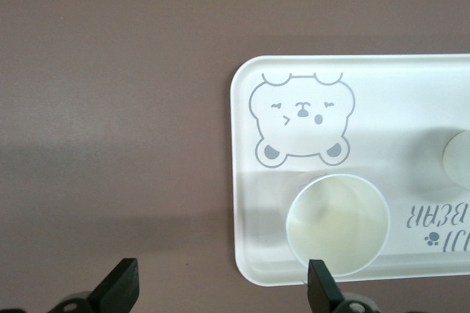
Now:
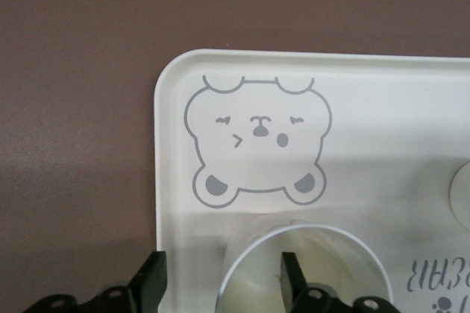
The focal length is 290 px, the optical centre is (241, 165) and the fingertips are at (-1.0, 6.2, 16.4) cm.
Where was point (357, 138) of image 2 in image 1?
[374, 116]
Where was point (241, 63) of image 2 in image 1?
[289, 64]
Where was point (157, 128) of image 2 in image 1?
[233, 113]
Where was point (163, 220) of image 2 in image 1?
[237, 176]
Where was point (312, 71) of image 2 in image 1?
[341, 68]
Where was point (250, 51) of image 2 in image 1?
[296, 55]
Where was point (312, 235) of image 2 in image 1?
[339, 186]
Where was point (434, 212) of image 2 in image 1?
[430, 171]
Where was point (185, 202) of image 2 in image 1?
[250, 164]
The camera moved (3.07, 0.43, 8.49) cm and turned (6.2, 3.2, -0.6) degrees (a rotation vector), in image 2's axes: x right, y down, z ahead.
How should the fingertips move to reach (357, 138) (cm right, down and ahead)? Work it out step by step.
Same point in image 1: (374, 116)
Lens distortion: small
With the camera's turn undone = (374, 116) rotated by (-6.2, -3.2, 0.6) degrees = (354, 150)
Parallax in y = 150 - 138 = 12 px
Pixels from centre = 150 - 165 = -15 px
Depth = (focal length * move down - pixels from centre * move ahead) / parallax = (290 * 0.43 - (-15) * 8.49) / 12 = (124.7 - (-127.35)) / 12 = 252.05 / 12 = 21.0 cm
Right of the camera = (x - centre x) * depth / focal length = (357 - 241) * 21.0 / 290 = 8.4 cm
Down from the camera = (y - centre y) * depth / focal length = (138 - 165) * 21.0 / 290 = -2.0 cm
From the fingertips = (right, down, depth) - fingertips = (8.4, -2.0, 21.0) - (-1.0, 6.2, 16.4) = (9.4, -8.2, 4.6) cm
Is that point where the fingertips would close? no
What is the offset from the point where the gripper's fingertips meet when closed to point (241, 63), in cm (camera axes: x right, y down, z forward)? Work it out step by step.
Same point in image 1: (289, 64)
Lens distortion: small
With the camera's turn undone = (289, 64) rotated by (-6.2, -3.2, 0.6) degrees = (272, 99)
Parallax in y = 99 - 63 = 36 px
Pixels from centre = 99 - 165 = -66 px
Depth = (focal length * move down - pixels from centre * move ahead) / parallax = (290 * 0.43 - (-66) * 8.49) / 36 = (124.7 - (-560.34)) / 36 = 685.04 / 36 = 19.0 cm
Right of the camera = (x - centre x) * depth / focal length = (241 - 241) * 19.0 / 290 = 0.0 cm
Down from the camera = (y - centre y) * depth / focal length = (63 - 165) * 19.0 / 290 = -6.7 cm
From the fingertips = (right, down, depth) - fingertips = (0.0, -6.7, 19.0) - (-1.0, 6.2, 16.4) = (1.0, -12.9, 2.6) cm
Is that point where the fingertips would close? no
